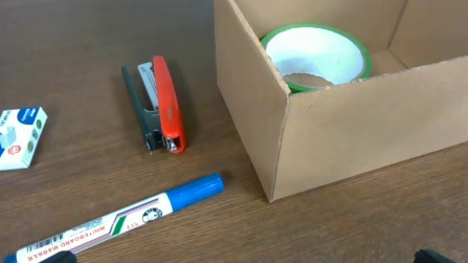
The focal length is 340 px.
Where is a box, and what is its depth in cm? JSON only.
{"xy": [13, 141], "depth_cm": 24.9}
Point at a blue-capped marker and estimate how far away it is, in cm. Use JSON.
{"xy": [129, 218], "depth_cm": 21.6}
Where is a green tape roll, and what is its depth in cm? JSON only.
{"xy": [310, 48], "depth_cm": 28.1}
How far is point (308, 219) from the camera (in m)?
0.235
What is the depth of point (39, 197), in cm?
23.8
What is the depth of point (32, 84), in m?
0.311
